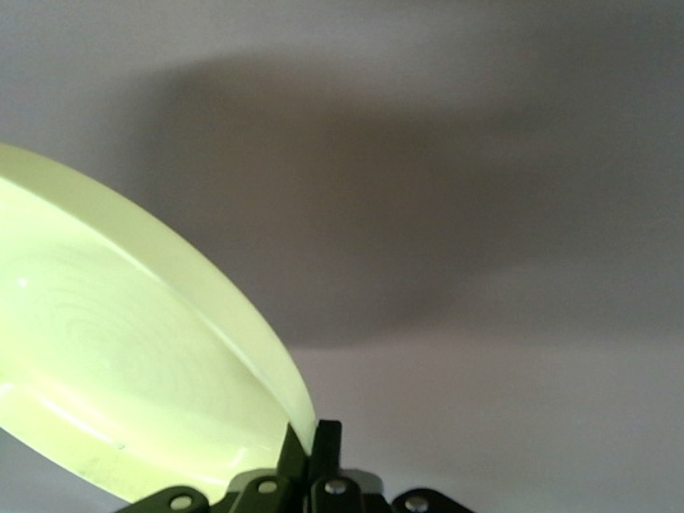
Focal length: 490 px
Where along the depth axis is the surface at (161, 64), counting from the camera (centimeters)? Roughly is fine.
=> 24
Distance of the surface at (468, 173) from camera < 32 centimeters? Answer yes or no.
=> yes
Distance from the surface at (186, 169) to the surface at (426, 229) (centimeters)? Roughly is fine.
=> 14
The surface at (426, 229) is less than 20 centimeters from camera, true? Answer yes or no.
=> no
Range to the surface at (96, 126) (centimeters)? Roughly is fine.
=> 27
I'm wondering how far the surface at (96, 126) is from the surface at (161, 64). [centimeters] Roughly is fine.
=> 6
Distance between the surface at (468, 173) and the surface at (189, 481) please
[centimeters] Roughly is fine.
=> 19
